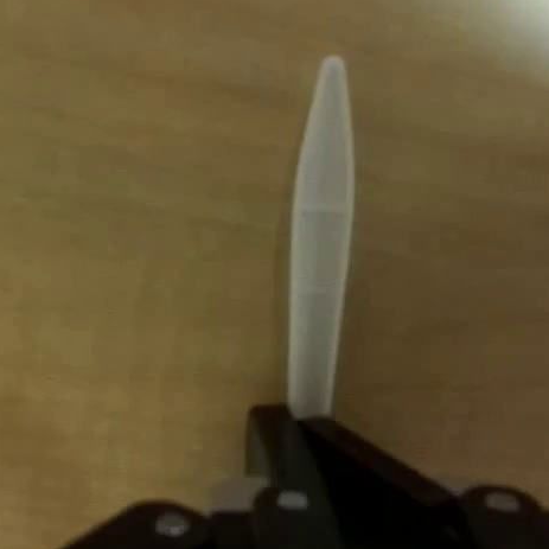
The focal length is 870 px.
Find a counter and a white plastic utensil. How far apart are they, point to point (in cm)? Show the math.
Counter: at (50, 193), depth: about 17.3 cm
White plastic utensil: at (320, 251), depth: about 16.4 cm
Gap in the image plane: about 5.4 cm
Depth gap = 17.3 - 16.4 = 0.9 cm
Total distance = sqrt(gap in the image plane^2 + depth gap^2) = sqrt(5.4^2 + 0.9^2) = 5.5 cm
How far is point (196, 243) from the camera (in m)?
0.169
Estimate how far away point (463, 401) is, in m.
0.164
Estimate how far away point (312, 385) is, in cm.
16.8
